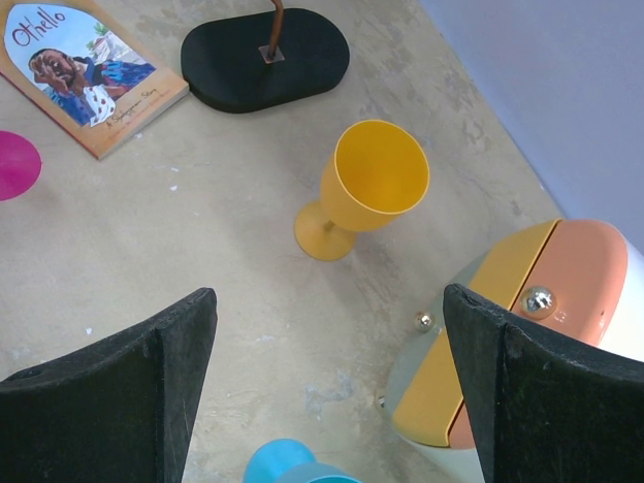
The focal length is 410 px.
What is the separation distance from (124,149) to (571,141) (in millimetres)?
581

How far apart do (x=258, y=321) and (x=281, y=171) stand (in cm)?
17.7

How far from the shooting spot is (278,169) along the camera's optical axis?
48.4 centimetres

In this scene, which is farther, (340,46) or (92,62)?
(340,46)

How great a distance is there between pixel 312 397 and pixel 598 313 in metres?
0.280

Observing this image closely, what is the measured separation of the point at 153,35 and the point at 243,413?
0.444m

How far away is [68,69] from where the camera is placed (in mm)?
440

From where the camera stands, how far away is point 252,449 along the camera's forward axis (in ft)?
1.277

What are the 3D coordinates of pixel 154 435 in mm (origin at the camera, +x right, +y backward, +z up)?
(-41, -98, -47)

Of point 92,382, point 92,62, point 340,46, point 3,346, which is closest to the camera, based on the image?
point 92,382

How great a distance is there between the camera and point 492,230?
1.802ft

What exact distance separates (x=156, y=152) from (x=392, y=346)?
34.2 centimetres

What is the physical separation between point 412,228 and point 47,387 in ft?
1.570

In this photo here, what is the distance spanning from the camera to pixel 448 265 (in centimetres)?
51.3

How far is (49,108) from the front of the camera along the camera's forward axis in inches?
16.73

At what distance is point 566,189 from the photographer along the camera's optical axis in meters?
0.599

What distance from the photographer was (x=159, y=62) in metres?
0.469

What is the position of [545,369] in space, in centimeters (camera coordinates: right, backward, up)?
(4.4, -7.7, -2.5)

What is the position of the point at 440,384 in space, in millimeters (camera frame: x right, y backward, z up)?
(92, -313, -112)

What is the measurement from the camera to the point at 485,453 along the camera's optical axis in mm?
109

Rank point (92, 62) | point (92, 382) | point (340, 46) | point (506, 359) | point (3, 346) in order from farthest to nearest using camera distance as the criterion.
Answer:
point (340, 46)
point (92, 62)
point (3, 346)
point (506, 359)
point (92, 382)

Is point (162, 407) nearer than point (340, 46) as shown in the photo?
Yes

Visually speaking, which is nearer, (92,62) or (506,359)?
(506,359)
